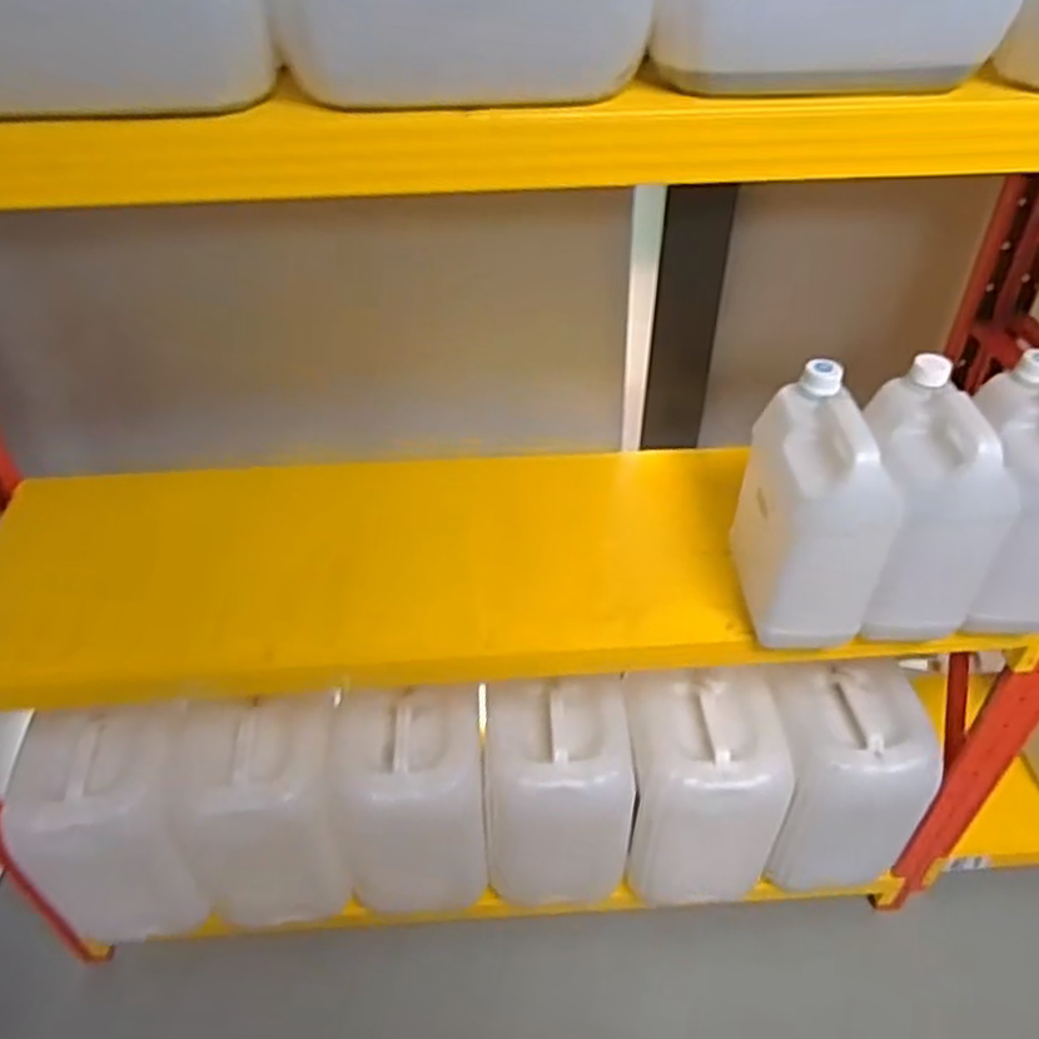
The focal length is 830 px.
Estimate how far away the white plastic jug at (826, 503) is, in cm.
96.1
